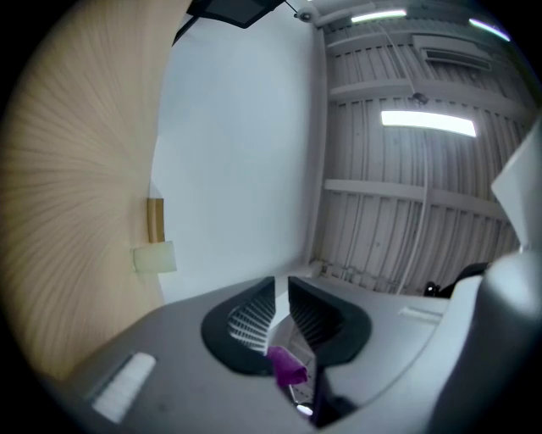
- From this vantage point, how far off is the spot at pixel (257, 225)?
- Roughly 46.0 inches.
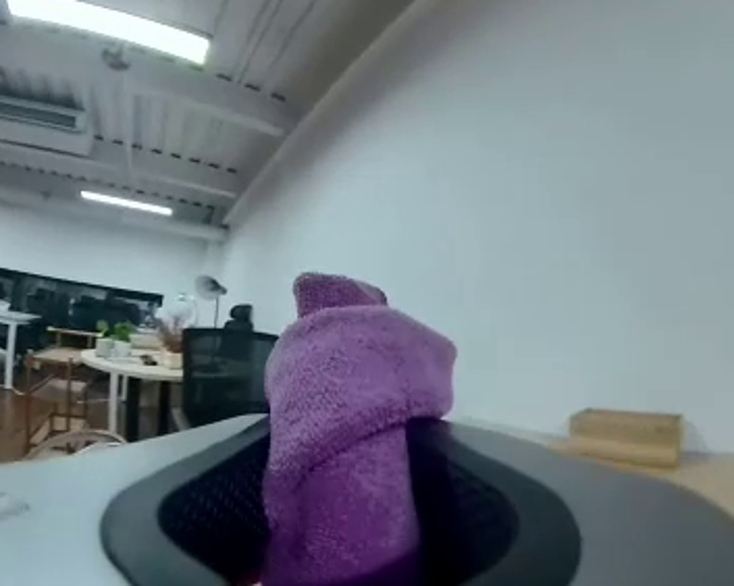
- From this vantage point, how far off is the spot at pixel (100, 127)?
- Roughly 95.8 inches.
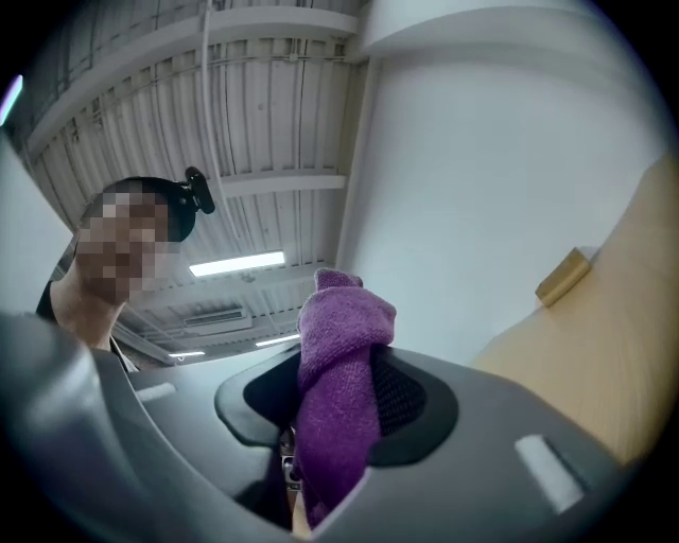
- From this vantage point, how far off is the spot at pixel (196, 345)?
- Roughly 144.0 inches.
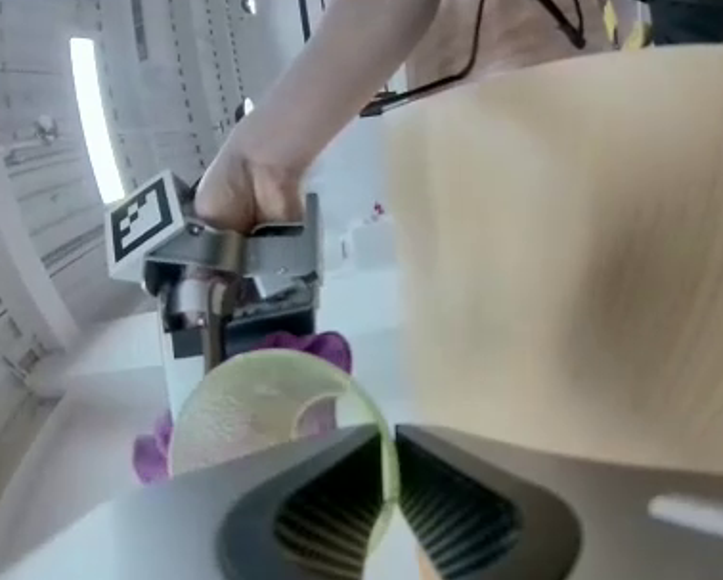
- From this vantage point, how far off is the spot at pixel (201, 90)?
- Roughly 130.0 inches.
